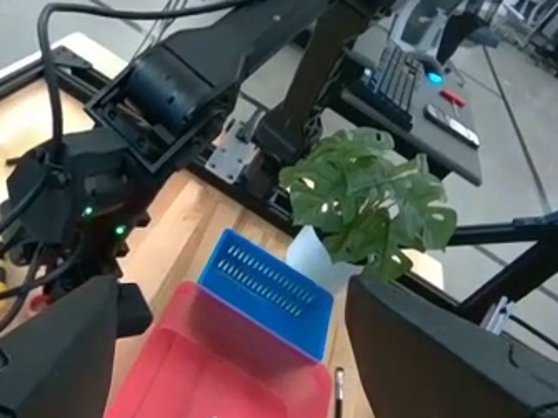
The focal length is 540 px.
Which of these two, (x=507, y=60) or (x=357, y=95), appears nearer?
(x=357, y=95)

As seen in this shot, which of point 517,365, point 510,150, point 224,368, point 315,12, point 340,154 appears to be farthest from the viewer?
point 510,150

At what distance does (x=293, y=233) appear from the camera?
81.2 centimetres

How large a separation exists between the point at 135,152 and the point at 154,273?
10.83 inches

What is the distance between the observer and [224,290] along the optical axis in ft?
2.120

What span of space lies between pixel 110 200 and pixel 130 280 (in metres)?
0.245

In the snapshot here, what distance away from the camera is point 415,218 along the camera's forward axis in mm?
618

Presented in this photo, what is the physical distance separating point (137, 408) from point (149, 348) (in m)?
0.068

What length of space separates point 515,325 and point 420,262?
18.2 cm

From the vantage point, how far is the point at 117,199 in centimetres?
37.3

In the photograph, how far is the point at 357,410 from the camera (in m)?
0.647

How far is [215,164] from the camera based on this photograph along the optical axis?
32.06 inches

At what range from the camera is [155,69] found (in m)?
0.372

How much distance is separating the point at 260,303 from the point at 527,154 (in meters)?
4.418

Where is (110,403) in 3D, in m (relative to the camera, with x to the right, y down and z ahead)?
(-0.154, 0.179, 0.477)

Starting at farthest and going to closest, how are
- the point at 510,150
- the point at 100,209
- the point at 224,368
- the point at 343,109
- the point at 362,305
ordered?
the point at 510,150, the point at 343,109, the point at 224,368, the point at 100,209, the point at 362,305

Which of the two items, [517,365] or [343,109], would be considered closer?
[517,365]

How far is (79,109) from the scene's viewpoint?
76.0 centimetres

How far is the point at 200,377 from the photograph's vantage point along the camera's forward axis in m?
0.555

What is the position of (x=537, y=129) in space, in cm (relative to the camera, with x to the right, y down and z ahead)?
(226.8, -72.0, 526.1)

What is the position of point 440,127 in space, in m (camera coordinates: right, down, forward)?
(0.358, -0.186, 1.303)

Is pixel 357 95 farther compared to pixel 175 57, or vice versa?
pixel 357 95

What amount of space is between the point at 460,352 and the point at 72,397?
0.054m
